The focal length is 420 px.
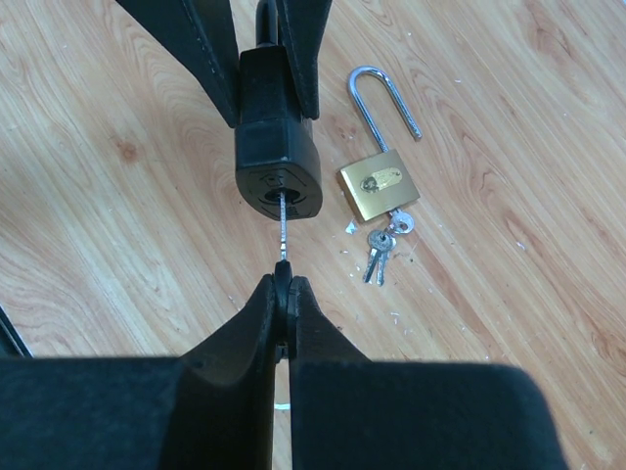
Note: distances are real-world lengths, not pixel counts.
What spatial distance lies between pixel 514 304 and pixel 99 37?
393 mm

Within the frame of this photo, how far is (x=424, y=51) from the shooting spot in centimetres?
40.0

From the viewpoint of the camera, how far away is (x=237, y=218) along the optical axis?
307mm

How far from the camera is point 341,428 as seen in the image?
0.031 meters

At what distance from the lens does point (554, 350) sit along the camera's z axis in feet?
1.168

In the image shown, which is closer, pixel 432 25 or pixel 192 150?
pixel 192 150

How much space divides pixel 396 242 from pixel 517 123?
0.621ft

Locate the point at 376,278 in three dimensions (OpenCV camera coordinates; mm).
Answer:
(48, 33, 325)

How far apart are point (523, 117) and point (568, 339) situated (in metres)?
0.211

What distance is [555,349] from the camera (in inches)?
14.04

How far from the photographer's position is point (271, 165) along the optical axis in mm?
135

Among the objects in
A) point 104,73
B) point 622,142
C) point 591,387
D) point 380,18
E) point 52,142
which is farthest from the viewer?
point 622,142

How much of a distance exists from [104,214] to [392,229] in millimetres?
210

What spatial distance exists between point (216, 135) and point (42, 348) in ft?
0.602

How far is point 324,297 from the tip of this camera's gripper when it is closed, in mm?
164

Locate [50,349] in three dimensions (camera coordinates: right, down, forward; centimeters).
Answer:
(-16.1, 7.0, 25.3)

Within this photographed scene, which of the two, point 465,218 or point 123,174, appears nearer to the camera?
point 123,174

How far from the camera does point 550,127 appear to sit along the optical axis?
421 millimetres

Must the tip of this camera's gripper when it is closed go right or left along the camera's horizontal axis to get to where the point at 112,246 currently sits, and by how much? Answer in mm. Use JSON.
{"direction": "left", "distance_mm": 125}

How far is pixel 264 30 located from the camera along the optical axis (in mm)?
155

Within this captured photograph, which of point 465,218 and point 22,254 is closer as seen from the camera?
point 22,254

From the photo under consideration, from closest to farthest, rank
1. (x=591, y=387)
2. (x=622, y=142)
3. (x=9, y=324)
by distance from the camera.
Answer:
(x=9, y=324) → (x=591, y=387) → (x=622, y=142)

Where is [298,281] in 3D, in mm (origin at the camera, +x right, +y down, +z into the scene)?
(-5, 15, 137)

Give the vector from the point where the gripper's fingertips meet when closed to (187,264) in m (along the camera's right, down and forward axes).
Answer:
(-0.078, 0.002, 0.139)

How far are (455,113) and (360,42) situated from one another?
0.109 metres

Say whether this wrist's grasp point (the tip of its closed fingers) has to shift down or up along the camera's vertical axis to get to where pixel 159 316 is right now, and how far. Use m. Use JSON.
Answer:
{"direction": "down", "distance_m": 0.035}

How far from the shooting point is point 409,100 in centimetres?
38.0
